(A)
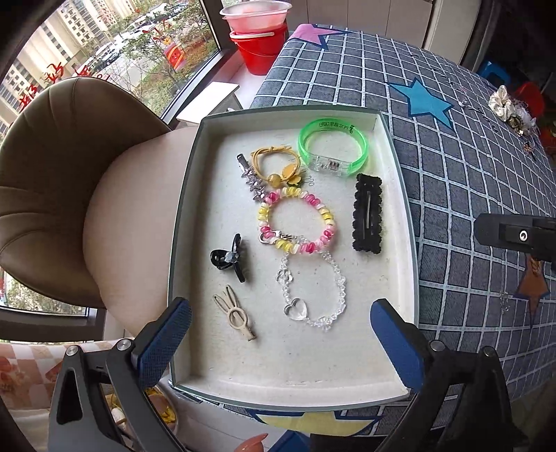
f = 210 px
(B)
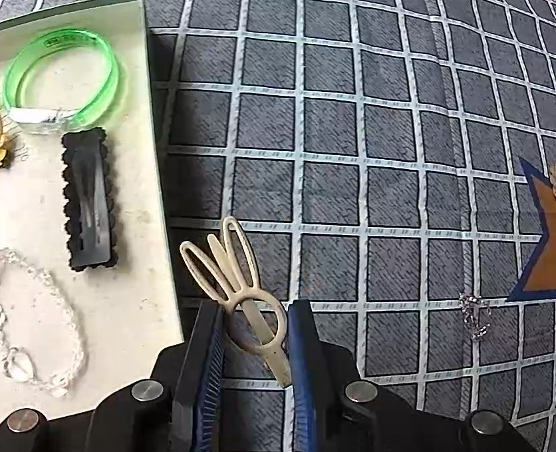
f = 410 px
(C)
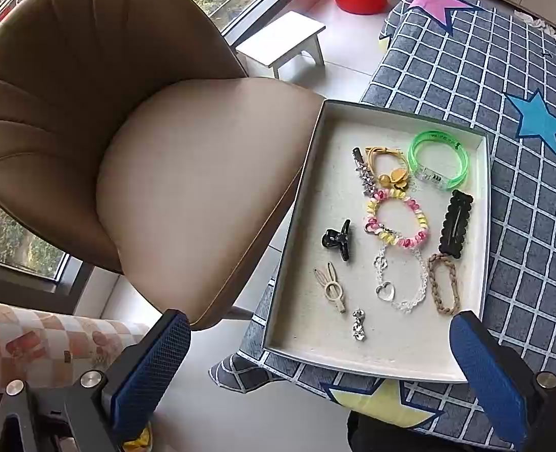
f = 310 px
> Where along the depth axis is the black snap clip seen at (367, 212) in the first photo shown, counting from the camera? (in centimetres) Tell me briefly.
About 19.4 centimetres.
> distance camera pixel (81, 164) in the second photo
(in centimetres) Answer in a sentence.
It's roughly 21.1 centimetres from the lens.
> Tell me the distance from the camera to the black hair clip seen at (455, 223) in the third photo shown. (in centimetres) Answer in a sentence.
The black hair clip seen at (455, 223) in the third photo shown sits about 31.5 centimetres away.
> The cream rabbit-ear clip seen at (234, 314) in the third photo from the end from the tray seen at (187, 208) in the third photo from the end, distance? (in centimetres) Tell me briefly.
About 11.4 centimetres.
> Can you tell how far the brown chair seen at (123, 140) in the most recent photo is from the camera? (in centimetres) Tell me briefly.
61.8 centimetres.
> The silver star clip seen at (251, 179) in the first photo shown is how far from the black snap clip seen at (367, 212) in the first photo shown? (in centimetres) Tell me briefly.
12.0 centimetres or so.
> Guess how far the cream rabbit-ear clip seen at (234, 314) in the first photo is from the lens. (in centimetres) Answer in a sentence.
The cream rabbit-ear clip seen at (234, 314) in the first photo sits about 18.7 centimetres away.
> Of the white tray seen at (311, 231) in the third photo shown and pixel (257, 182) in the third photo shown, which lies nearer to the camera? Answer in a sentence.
I'd say the white tray seen at (311, 231) in the third photo shown.
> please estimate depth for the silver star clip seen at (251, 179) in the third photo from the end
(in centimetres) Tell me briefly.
Depth: 21.2 centimetres.
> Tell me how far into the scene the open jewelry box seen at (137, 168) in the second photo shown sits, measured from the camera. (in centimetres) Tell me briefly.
22.3 centimetres or so.
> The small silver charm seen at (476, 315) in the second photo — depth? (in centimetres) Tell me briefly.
About 23.7 centimetres from the camera.
